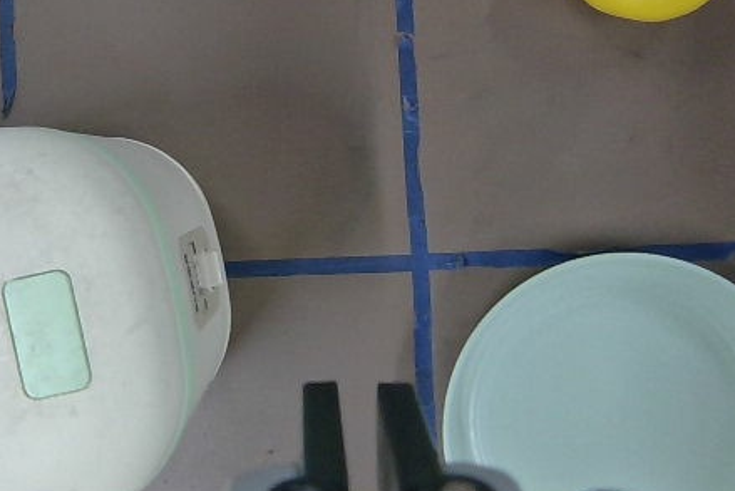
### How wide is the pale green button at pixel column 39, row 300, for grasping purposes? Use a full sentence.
The width of the pale green button at pixel column 39, row 300 is 0.025 m.

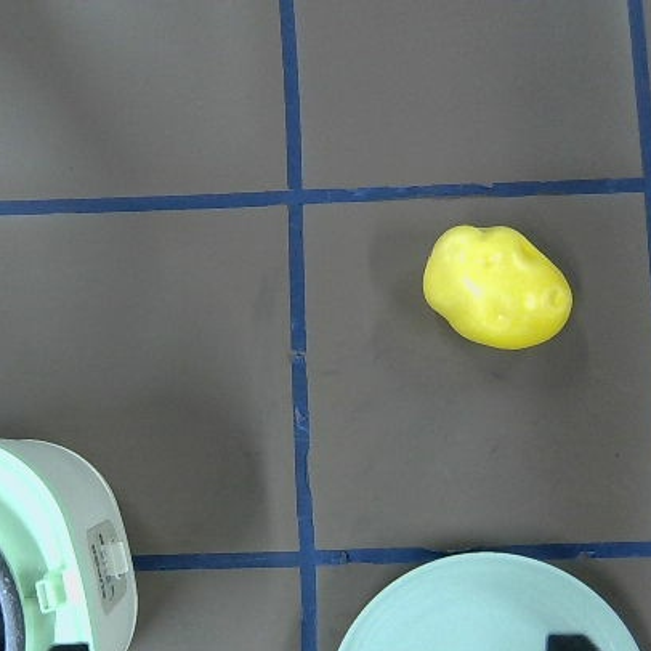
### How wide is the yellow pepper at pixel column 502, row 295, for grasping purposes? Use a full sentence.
The width of the yellow pepper at pixel column 502, row 295 is 0.090 m.

